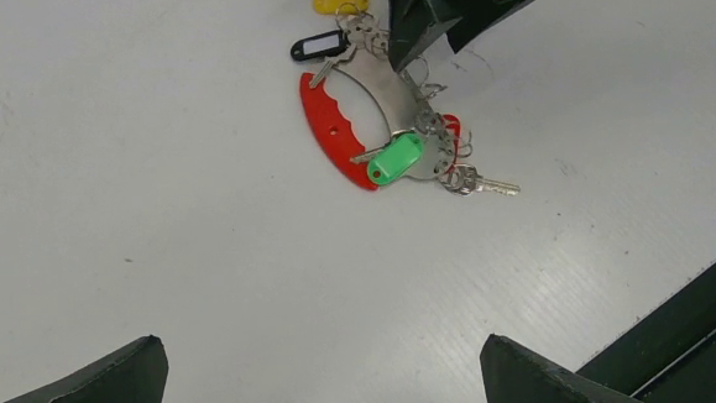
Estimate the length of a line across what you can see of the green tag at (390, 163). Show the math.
Actual size ≈ 4.9 cm
Edges: (371, 181), (420, 137)
Size in pixels = √((420 - 371)² + (181 - 137)²) = 66 px
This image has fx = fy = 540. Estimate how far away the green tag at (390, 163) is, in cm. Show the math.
Depth = focal length · actual size / size in pixels = 540 · 4.9 / 66 = 40.1 cm
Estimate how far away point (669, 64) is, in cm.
39.5
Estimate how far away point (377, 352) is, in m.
0.387
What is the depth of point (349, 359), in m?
0.389
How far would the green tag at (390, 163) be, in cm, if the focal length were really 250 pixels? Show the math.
Depth = focal length · actual size / size in pixels = 250 · 4.9 / 66 = 18.6 cm
